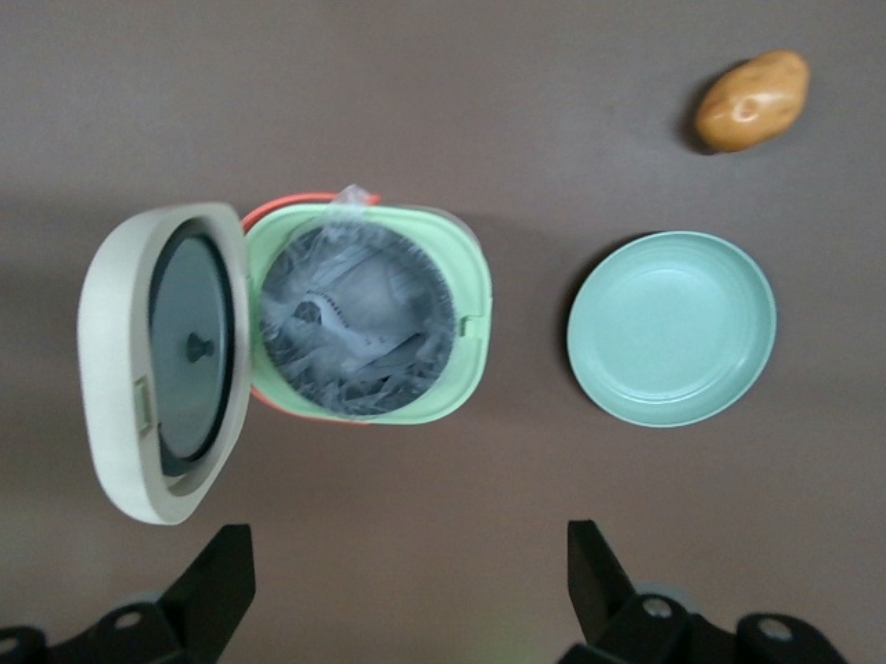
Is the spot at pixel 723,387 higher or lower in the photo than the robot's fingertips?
The spot at pixel 723,387 is higher in the photo.
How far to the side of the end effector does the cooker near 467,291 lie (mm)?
Should be 21 mm right.
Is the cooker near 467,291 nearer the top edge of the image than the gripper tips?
Yes.
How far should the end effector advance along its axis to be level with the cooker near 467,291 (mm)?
Approximately 230 mm.
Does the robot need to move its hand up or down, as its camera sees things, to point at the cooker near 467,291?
Up, in the camera frame.
